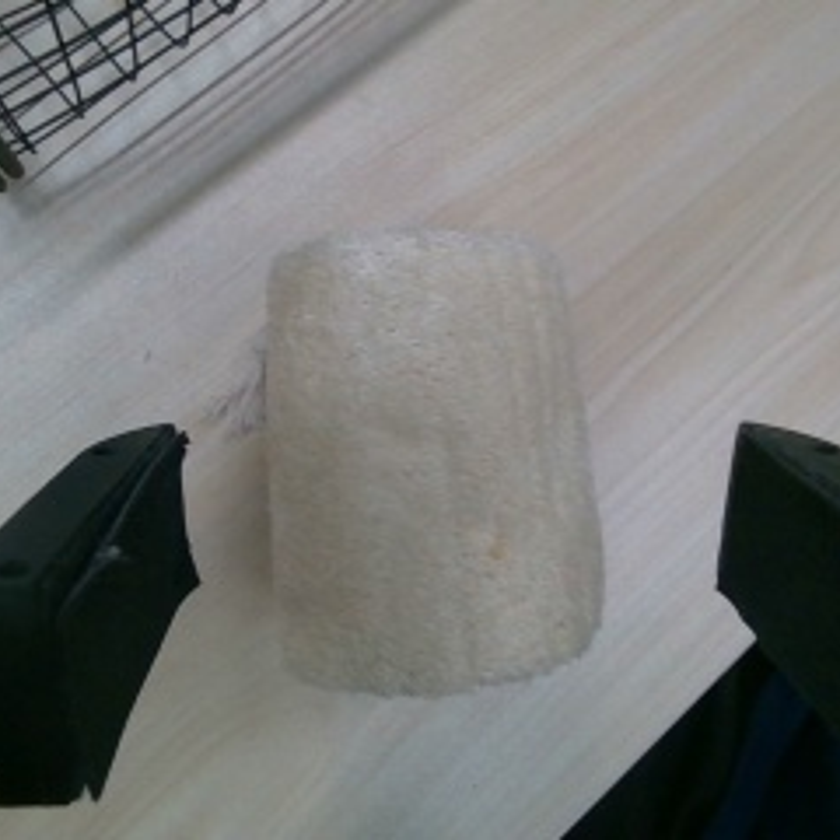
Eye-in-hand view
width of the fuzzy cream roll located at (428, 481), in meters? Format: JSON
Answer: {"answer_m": 0.056}
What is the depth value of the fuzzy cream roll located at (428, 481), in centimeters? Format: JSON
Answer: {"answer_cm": 12.5}
